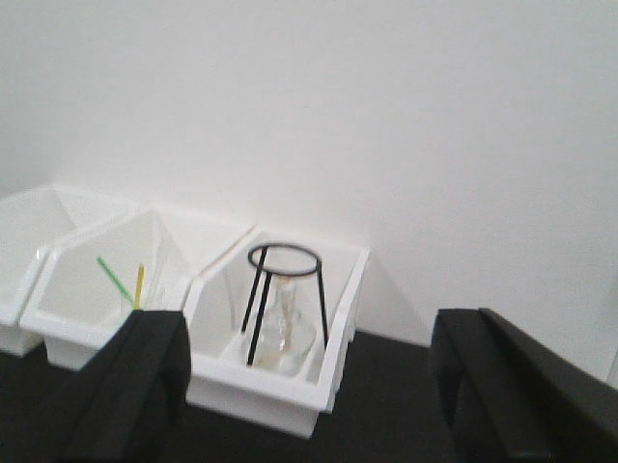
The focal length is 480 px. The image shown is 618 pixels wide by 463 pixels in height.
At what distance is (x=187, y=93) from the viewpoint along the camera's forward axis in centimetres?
61.2

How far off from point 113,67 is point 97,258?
0.838ft

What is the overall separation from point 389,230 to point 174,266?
0.301 metres

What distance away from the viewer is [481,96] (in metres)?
0.532

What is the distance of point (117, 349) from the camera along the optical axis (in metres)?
0.092

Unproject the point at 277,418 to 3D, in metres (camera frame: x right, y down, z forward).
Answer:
(-0.028, 0.187, 0.449)

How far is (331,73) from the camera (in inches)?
22.14

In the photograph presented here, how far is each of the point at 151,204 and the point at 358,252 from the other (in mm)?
296

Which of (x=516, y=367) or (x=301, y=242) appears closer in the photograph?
(x=516, y=367)

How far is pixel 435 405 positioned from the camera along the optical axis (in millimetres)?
518

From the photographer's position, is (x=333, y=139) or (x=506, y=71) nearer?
(x=506, y=71)

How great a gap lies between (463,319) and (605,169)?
51.6cm

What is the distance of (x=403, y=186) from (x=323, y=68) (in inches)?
6.71

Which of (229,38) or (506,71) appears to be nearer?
(506,71)

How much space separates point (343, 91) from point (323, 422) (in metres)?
0.365

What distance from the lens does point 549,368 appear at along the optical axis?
82 mm

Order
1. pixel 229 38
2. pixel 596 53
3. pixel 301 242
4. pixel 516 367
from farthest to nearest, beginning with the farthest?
pixel 301 242, pixel 229 38, pixel 596 53, pixel 516 367

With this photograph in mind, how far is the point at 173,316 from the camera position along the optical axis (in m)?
0.106

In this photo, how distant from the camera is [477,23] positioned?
0.512 metres

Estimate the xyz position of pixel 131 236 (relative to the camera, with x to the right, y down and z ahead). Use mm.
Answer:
(-225, 24, 615)

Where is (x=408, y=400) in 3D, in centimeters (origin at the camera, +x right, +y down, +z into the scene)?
(10.9, 19.7, 51.7)

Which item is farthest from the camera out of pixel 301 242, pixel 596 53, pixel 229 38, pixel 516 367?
pixel 301 242

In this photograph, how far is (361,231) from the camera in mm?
610
